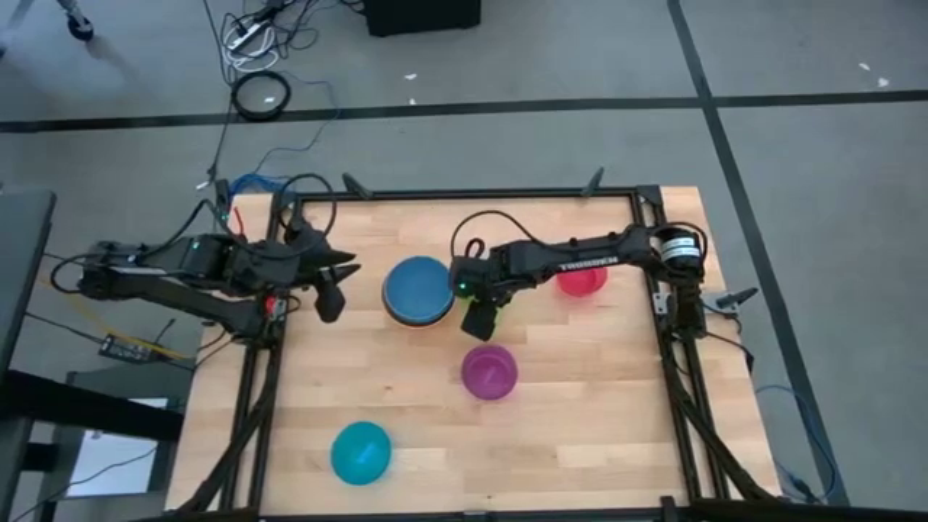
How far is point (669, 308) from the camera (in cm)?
91.8
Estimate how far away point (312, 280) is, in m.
0.747
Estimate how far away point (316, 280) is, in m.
0.751
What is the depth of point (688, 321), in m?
0.898
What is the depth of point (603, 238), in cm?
71.7
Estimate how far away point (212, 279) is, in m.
0.654
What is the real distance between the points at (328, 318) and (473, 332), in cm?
28.4
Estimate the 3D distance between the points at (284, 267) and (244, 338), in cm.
35.8
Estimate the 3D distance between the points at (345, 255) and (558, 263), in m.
0.368
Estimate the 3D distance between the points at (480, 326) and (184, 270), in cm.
50.2
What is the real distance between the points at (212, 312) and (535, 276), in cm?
60.5
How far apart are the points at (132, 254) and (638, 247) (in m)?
0.747
